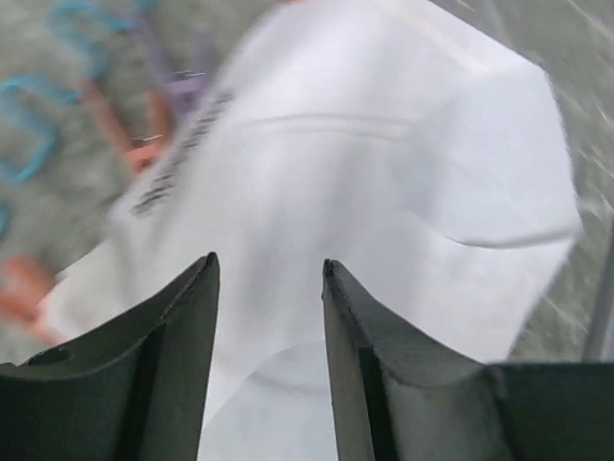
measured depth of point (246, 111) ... 26.8 cm.
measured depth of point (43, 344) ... 24.6 cm.
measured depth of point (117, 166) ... 25.7 cm.
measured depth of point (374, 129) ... 27.6 cm.
